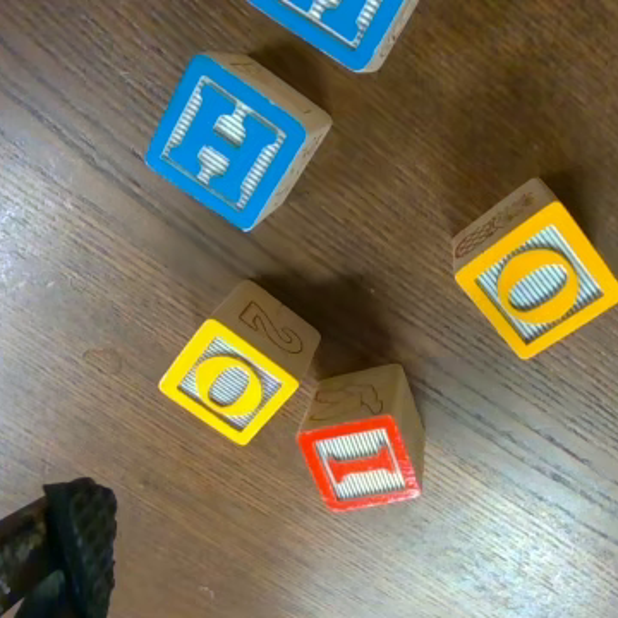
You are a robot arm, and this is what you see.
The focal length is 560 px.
In this photo, which edge of the red-faced cube located at (363,435) faces toward the yellow-faced cube located at (534,277): left or right?
[1] right [2] left
1
Trimming the picture from its right side, which would disappear sooner: the red-faced cube located at (363,435) or the yellow-faced cube located at (534,277)?
[1] the yellow-faced cube [2] the red-faced cube
1
